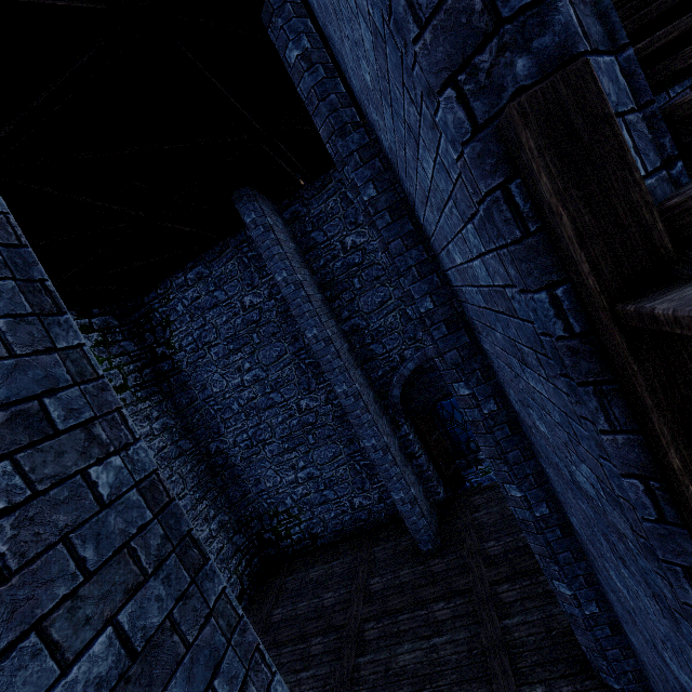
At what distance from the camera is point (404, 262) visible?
4.16 m

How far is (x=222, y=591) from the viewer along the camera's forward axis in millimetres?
1866

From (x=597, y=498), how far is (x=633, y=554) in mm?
294

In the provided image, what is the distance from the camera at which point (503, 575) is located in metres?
7.04

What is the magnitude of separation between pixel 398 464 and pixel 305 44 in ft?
26.6

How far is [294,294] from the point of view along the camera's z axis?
809 cm

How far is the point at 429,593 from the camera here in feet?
24.7

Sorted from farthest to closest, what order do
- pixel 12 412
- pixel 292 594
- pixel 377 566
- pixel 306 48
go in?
1. pixel 292 594
2. pixel 377 566
3. pixel 306 48
4. pixel 12 412

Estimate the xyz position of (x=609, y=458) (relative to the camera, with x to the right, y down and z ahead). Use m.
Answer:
(1.02, 0.44, 1.34)

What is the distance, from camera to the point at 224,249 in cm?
1017

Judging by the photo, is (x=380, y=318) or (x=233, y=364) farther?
(x=233, y=364)

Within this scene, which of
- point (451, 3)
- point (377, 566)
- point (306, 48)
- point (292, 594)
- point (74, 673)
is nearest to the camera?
point (451, 3)

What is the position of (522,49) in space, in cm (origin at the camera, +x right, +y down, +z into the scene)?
(49, -83, 97)

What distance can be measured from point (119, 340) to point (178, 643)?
36.1ft

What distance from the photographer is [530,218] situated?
112 cm

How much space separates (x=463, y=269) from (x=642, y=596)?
7.97 feet

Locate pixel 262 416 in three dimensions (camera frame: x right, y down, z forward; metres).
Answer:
(-2.63, 2.22, 10.86)

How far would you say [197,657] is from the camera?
5.19 feet

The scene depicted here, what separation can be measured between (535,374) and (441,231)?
1368 mm

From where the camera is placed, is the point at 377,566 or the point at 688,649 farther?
the point at 377,566

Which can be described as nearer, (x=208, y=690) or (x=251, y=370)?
(x=208, y=690)

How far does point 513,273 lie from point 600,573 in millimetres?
4135

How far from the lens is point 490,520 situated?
867cm
